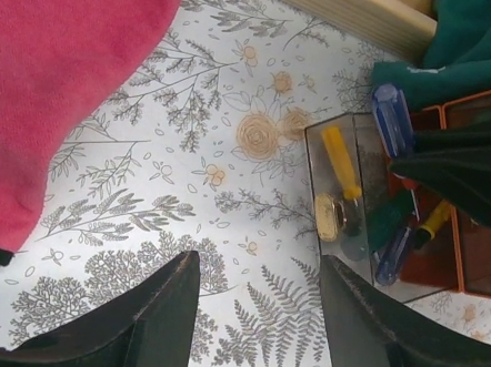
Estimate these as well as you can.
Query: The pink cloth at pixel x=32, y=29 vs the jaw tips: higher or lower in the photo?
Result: In the photo, the pink cloth at pixel x=32, y=29 appears higher than the jaw tips.
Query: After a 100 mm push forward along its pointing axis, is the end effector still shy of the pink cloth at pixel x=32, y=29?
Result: Yes.
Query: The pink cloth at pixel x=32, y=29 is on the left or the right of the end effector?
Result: The answer is left.
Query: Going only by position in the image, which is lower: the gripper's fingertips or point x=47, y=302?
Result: Point x=47, y=302 is lower in the image.
